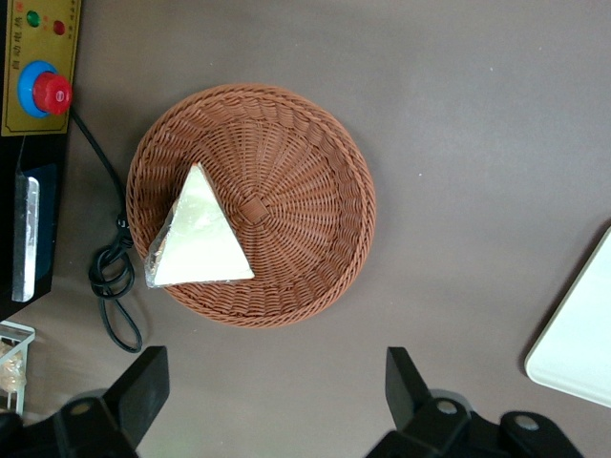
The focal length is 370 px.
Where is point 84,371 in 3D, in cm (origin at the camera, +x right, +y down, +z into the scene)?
(-34.9, 21.5, 57.4)

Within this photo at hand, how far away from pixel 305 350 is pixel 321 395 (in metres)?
0.08

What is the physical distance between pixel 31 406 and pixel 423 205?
68.7 cm

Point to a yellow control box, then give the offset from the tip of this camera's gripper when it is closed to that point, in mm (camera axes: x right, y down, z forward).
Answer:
(38, 62), offset (-265, -229, 216)

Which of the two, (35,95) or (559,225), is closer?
(35,95)

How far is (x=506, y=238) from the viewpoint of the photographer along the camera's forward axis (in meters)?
0.48

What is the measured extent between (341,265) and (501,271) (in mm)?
222

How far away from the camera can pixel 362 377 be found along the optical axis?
0.55 metres

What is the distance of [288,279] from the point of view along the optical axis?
1.623 feet

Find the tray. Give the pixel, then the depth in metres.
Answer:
(581,334), 0.514 metres

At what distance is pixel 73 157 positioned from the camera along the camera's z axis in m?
0.47

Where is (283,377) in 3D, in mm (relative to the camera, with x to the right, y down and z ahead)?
(-38, 218, 561)

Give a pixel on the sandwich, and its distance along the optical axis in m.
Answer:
[199, 237], 0.417 m

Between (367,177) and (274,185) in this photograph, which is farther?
(274,185)

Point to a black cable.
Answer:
[114, 286]

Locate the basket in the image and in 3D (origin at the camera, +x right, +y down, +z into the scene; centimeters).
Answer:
[306,195], at (-0.2, -4.8, 45.9)

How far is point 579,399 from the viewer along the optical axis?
1.798ft

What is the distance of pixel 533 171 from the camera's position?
0.45 metres

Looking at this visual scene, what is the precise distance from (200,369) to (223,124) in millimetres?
365

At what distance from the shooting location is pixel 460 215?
0.47 metres

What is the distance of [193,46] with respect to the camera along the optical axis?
0.43 m
